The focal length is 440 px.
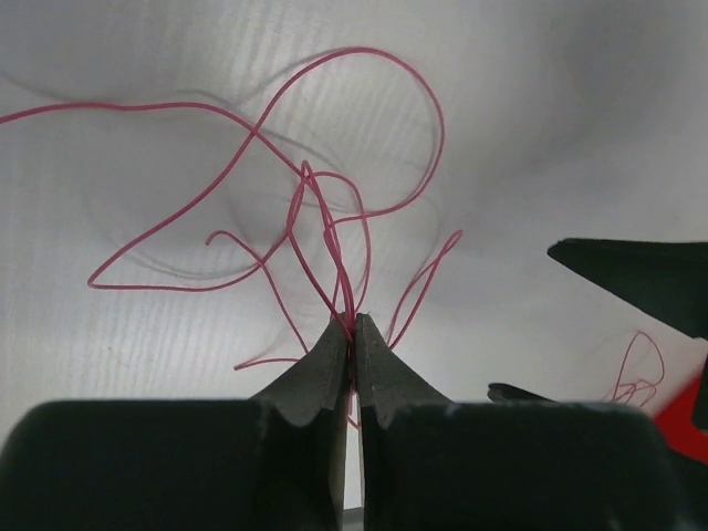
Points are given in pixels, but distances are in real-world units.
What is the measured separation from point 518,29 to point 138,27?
121mm

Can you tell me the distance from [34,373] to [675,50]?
28.0 centimetres

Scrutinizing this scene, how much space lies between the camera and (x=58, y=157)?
0.118 m

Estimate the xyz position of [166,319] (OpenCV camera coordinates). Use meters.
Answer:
(-0.066, 0.016, 0.161)

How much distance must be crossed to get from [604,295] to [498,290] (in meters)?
0.096

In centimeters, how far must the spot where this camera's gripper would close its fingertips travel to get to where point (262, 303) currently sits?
4.0

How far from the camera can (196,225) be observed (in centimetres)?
14.4

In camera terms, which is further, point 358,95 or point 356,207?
point 356,207

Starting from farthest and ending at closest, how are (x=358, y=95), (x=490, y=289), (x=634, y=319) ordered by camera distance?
(x=634, y=319), (x=490, y=289), (x=358, y=95)

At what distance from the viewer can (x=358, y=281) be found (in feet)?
0.608

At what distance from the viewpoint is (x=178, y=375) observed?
179 millimetres

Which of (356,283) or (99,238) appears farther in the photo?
(356,283)

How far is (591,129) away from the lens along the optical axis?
18.2 cm

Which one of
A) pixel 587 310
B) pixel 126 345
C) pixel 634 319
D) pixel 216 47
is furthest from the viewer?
pixel 634 319

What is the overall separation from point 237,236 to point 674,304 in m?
0.170

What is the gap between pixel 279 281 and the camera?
0.558 feet

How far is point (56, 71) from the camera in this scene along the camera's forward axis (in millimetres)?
108

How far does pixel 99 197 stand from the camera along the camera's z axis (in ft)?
0.420

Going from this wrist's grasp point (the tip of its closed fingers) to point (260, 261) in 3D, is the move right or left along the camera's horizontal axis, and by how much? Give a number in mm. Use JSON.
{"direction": "left", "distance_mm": 30}

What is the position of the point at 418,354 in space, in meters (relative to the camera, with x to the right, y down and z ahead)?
(0.041, 0.043, 0.232)

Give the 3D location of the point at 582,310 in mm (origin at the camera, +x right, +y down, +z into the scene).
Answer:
(153, 22, 267)

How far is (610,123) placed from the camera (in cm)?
18.3

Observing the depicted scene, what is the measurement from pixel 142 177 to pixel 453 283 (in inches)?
5.64

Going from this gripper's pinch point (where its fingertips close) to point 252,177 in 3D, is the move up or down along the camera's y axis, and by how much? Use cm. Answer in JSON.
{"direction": "up", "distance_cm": 5.0}

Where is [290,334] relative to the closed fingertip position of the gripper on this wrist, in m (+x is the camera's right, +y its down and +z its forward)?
(-0.022, 0.009, 0.039)

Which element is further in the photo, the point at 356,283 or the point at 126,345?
the point at 356,283

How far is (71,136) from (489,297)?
19.3 cm
